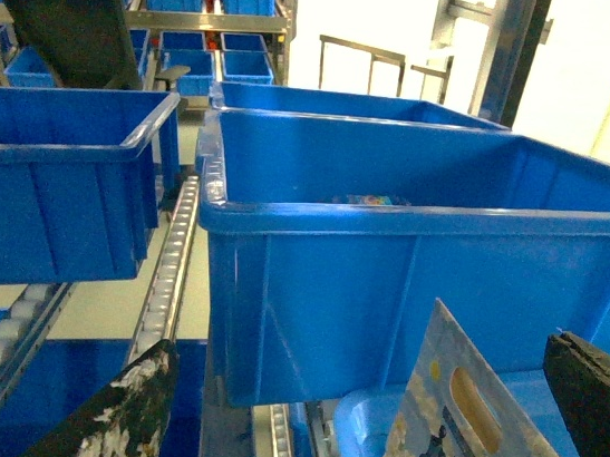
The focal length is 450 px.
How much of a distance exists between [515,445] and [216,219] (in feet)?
0.625

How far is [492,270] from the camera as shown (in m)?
0.324

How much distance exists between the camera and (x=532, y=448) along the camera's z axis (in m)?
0.166

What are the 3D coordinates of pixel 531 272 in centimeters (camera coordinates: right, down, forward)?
(17.3, 3.4, 33.4)

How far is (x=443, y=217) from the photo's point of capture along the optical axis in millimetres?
291

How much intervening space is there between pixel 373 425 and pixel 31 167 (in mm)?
432

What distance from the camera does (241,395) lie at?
1.104ft

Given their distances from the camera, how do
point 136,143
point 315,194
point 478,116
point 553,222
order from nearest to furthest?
point 553,222
point 136,143
point 315,194
point 478,116

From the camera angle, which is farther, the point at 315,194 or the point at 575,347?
the point at 315,194

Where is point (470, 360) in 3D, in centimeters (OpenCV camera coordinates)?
(8.1, 6.5, 21.5)

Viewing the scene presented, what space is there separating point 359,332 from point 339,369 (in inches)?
1.49

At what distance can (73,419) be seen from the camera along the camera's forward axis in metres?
0.072

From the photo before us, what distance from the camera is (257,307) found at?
300mm

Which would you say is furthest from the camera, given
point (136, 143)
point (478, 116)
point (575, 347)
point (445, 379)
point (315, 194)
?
point (478, 116)

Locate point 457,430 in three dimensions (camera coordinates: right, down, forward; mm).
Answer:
(78, 104, 221)

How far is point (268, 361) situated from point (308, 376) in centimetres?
3.6

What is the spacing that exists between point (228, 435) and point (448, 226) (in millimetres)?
216

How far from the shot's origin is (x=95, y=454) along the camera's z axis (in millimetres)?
67

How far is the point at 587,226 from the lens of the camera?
1.052 ft

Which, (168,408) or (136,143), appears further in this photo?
(136,143)

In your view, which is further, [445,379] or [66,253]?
[66,253]

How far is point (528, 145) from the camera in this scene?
0.654m

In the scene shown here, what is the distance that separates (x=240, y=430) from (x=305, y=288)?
0.402ft
